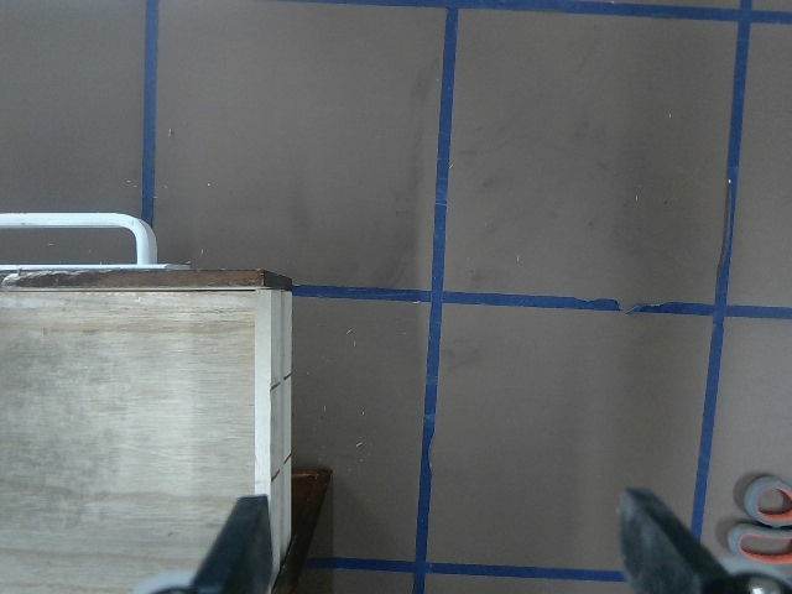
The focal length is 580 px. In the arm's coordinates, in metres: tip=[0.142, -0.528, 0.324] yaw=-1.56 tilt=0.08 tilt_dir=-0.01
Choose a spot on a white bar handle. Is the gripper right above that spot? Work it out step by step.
White bar handle: pixel (9, 219)
Spot straight below the gripper: (416, 357)
Offset right in the picture ≈ -0.248 m
Offset up in the picture ≈ 0.107 m
Picture right, in the arm's axes = (cos(yaw), sin(yaw)) = (cos(-1.56), sin(-1.56)) = (0.011, -1.000)
Picture up, in the arm's axes = (-sin(yaw), cos(yaw)) = (1.000, 0.011)
Move = offset right × picture right + offset up × picture up = -0.248 × (0.011, -1.000) + 0.107 × (1.000, 0.011) = (0.104, 0.249) m
Goal = tip + move = (0.142, -0.528) + (0.104, 0.249) = (0.246, -0.279) m
Distance to move = √(0.104² + 0.249²) = 0.270 m
Lined up (within 0.02 m)? 0.270 ≥ 0.02, so no
